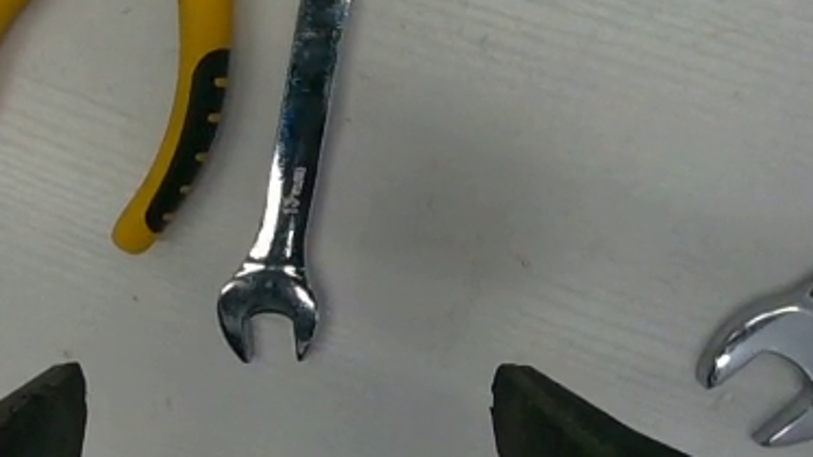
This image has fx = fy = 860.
How far does the TCP still need to travel forward to reach the level of the silver wrench near x=318, y=77? Tell me briefly.

98 mm.

Lateral offset, tool tip to the silver wrench near x=318, y=77? Tell me briefly.

For the silver wrench near x=318, y=77: 9 mm right.

